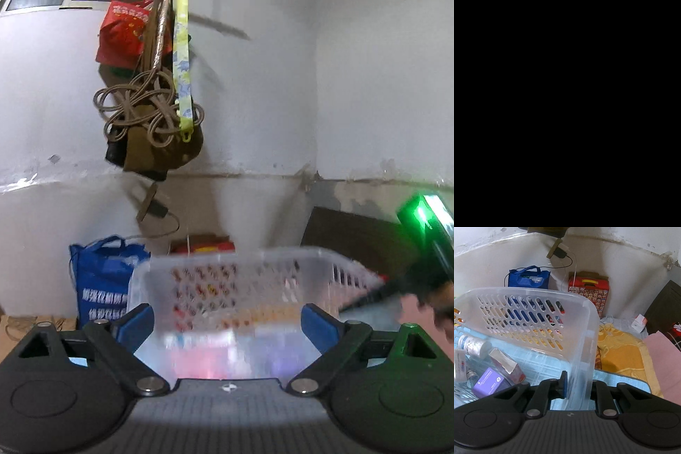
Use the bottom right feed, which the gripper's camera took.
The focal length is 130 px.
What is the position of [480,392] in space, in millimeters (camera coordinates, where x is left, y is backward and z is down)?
(124, -144, 73)

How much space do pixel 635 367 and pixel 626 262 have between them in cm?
64.5

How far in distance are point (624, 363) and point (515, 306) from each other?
468mm

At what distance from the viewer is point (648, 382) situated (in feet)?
1.466

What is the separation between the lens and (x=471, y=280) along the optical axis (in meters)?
0.680

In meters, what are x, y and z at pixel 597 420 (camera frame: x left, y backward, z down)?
(-0.013, -0.048, 0.035)

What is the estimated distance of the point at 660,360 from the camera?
48.5 centimetres

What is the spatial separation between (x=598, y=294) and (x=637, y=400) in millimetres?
815

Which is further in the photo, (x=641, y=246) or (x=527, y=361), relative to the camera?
(x=641, y=246)

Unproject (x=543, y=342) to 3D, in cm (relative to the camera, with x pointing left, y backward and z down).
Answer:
(4.2, -23.1, 0.3)

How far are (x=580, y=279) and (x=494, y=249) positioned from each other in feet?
1.938

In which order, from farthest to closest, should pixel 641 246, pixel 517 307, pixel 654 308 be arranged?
pixel 654 308 → pixel 641 246 → pixel 517 307

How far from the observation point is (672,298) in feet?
2.118

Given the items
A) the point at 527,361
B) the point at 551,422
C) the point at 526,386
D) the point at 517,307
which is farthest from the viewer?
the point at 527,361

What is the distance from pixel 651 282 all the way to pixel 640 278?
0.350 ft

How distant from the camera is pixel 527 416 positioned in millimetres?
51

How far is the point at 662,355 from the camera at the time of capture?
1.617ft

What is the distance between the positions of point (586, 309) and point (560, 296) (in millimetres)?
41

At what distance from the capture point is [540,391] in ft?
0.246

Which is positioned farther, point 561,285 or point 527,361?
point 561,285

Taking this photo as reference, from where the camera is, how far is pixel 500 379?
162 mm

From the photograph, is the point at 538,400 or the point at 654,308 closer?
the point at 538,400

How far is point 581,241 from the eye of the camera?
58.5 centimetres
